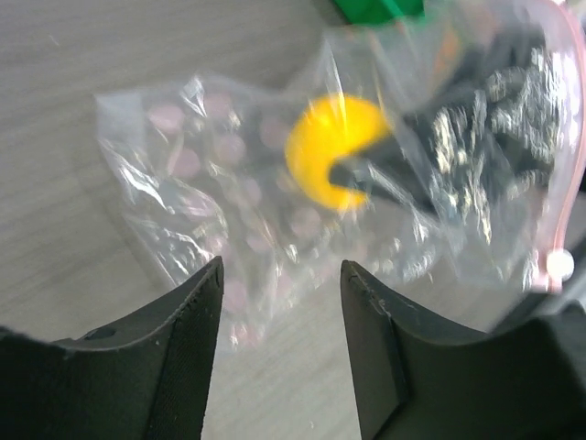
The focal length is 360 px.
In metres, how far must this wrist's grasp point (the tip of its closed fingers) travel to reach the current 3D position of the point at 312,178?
0.11

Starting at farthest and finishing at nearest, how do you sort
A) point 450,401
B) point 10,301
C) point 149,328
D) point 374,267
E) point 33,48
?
point 374,267 > point 33,48 > point 10,301 > point 149,328 > point 450,401

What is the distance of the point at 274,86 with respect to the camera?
13.44 inches

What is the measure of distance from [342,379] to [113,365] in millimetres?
316

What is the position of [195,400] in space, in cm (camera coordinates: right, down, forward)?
(-2.8, 5.1, 10.2)

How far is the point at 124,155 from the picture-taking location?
0.28 m

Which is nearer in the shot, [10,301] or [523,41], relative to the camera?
[523,41]

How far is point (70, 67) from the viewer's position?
0.27m

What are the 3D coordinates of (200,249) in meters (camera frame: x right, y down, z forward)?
(-0.077, 0.023, 0.295)

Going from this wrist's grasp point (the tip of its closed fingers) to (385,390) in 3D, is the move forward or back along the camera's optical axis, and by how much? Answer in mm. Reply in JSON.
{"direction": "back", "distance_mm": 62}

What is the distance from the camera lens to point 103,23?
0.28m

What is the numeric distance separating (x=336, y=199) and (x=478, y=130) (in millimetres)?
96

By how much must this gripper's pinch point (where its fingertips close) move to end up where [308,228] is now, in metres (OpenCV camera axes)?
(0.017, -0.012, 0.189)

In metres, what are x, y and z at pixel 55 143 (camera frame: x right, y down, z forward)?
(-0.176, -0.058, 0.262)

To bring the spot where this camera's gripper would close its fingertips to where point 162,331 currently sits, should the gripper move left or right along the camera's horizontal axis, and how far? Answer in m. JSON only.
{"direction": "left", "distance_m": 0.025}

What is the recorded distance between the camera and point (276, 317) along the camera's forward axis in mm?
315

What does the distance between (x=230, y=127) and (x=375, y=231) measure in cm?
17.6

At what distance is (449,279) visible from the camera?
402mm

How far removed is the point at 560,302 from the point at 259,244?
1.405 feet

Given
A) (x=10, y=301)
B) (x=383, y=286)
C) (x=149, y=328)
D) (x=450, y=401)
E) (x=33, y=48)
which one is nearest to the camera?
(x=450, y=401)

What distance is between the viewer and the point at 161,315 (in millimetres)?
88

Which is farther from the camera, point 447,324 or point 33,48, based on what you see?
point 33,48

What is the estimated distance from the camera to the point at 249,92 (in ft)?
1.08

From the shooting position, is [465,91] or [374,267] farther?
[374,267]

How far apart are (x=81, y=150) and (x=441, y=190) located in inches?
10.11

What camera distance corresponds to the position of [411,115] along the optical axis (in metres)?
0.22

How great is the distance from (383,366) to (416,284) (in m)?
0.32
